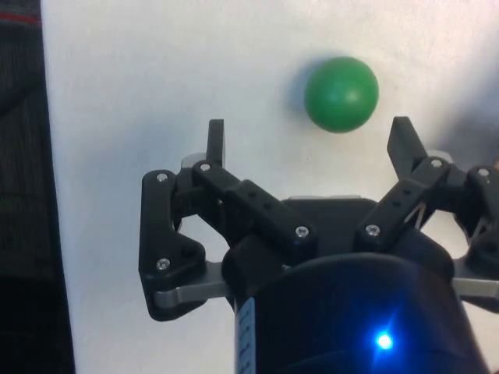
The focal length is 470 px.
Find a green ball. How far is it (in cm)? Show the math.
Pixel: (341, 91)
Edges: (341, 57), (341, 132)
Size in the image = 132 − 57 = 75 px
Actual size ≈ 4.2 cm
Depth = focal length × actual size ÷ size in the image = 470 × 4.2 ÷ 75 = 26.3 cm
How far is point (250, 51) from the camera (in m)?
0.290
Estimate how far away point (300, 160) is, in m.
0.330
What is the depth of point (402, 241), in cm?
13.7
